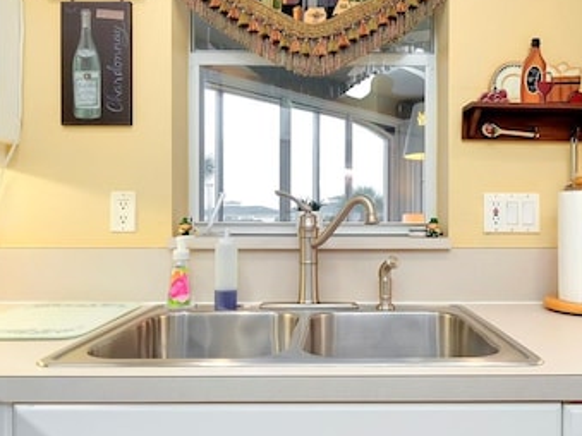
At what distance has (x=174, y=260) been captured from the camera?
1435mm

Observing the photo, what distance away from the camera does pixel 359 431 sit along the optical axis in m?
0.82

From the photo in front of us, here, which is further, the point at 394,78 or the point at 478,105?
the point at 394,78

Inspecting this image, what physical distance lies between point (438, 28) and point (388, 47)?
171 millimetres

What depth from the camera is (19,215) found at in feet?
5.13

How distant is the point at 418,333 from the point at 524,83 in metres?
0.77

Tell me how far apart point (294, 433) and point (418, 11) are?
1.26 meters

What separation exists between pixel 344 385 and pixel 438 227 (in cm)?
82

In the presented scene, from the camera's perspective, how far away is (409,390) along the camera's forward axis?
0.81 metres

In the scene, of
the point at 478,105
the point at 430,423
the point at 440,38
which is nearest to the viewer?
the point at 430,423

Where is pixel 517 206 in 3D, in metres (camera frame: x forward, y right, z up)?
(1.43, 0.68, 0.03)

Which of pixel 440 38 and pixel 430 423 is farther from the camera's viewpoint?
pixel 440 38

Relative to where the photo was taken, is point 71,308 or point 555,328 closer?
point 555,328

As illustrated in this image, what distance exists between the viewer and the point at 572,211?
1256mm

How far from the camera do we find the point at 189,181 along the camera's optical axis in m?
1.72

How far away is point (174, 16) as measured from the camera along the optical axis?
1.57 metres

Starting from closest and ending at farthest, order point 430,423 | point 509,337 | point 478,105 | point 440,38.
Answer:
1. point 430,423
2. point 509,337
3. point 478,105
4. point 440,38

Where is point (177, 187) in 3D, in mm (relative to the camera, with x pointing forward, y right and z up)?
(1586, -340, 91)

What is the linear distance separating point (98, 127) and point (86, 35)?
0.27 meters

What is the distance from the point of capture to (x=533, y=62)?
1377 millimetres

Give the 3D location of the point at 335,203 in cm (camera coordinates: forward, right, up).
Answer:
(172, 16, 5)

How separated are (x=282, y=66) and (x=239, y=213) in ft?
1.66

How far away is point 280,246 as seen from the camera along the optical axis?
1.50 m
